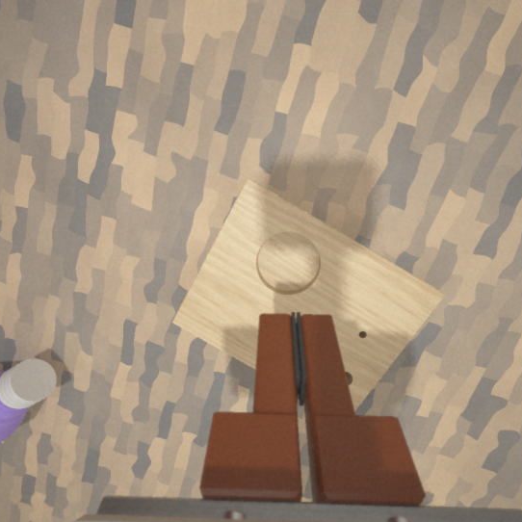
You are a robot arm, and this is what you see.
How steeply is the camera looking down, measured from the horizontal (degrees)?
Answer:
78 degrees
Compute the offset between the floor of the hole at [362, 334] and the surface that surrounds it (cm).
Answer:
1 centimeter
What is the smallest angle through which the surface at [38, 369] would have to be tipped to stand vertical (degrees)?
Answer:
0 degrees
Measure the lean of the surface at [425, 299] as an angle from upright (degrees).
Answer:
90 degrees
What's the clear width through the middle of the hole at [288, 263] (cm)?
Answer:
4 centimeters
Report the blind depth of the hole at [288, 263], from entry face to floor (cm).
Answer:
1 centimeter
